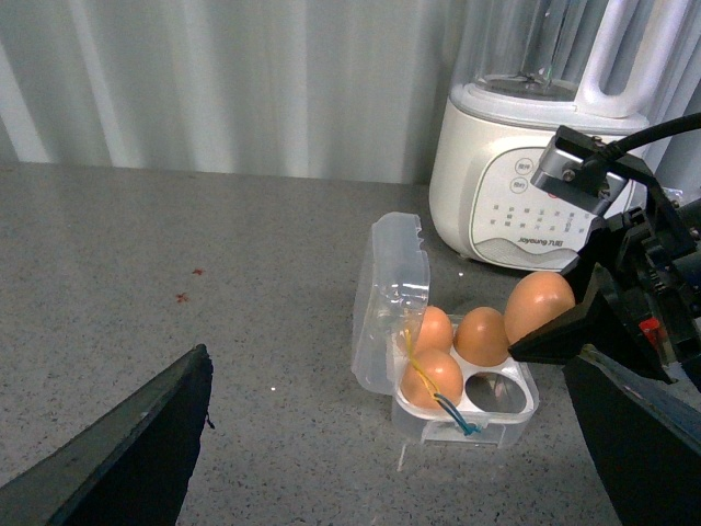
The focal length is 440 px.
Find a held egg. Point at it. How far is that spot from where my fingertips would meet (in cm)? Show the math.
Where the fingertips would meet: pixel (388, 361), depth ≈ 10.2 cm
Held egg: pixel (540, 307), depth ≈ 26.3 cm
Forward = object depth − fingertip depth = 26.3 − 10.2 = 16.1 cm
Right of the fingertips ≈ 10.6 cm
Down from the fingertips ≈ 0.1 cm
Distance = √(forward² + right² + down²) = √(16.1² + 10.6² + 0.1²) = 19.3 cm
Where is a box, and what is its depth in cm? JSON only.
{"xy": [438, 422], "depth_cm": 28.7}
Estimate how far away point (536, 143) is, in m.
0.40
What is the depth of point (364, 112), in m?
0.66
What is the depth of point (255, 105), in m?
0.65
